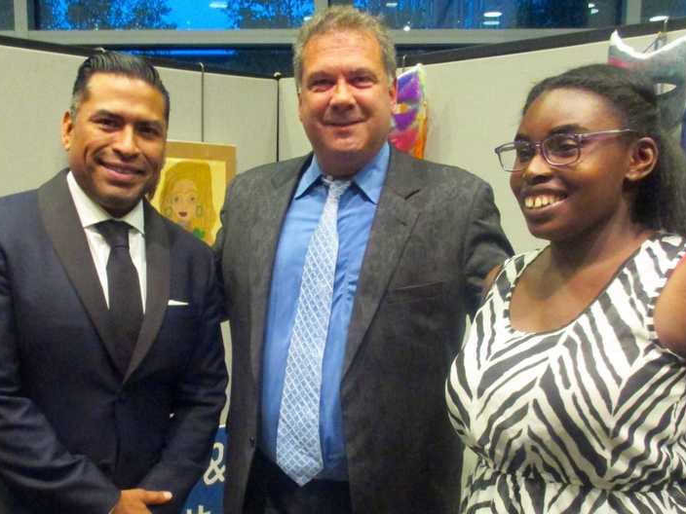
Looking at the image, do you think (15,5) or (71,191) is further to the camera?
(15,5)

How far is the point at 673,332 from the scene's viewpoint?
1076mm

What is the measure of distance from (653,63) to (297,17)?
288 centimetres

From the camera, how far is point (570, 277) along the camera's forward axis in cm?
124

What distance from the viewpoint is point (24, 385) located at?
4.70 ft

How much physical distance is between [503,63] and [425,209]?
69 cm

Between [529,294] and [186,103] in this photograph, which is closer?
[529,294]

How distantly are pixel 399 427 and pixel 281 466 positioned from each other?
0.82 feet

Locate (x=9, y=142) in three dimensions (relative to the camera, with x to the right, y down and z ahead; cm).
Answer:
(-88, -30, 203)

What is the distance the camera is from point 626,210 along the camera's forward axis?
120cm

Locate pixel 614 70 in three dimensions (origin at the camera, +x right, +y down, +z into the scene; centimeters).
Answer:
(43, -30, 124)

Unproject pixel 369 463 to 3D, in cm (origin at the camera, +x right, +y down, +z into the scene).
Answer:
(5, 40, 151)

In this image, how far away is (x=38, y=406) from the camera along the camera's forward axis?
142 cm

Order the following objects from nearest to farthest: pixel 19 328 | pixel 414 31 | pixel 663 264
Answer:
1. pixel 663 264
2. pixel 19 328
3. pixel 414 31

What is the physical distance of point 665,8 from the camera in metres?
3.90

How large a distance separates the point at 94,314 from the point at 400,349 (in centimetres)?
59

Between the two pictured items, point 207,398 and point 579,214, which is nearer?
point 579,214

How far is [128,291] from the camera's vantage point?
1464 mm

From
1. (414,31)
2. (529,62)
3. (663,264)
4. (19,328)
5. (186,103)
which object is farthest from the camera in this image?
(414,31)

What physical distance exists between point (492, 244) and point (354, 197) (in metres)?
0.31

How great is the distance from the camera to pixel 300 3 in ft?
13.8

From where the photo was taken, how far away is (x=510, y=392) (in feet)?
3.84

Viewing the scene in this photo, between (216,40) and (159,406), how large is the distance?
300 cm
